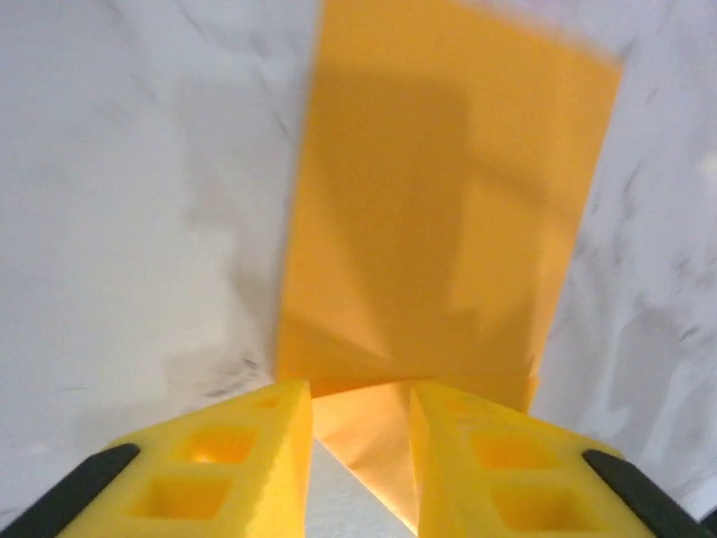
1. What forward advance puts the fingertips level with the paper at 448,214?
Around 4.4 centimetres.
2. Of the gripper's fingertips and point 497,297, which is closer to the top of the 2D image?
Point 497,297.
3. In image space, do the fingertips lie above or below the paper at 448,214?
Below.
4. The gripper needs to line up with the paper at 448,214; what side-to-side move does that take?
Right 2.3 centimetres.
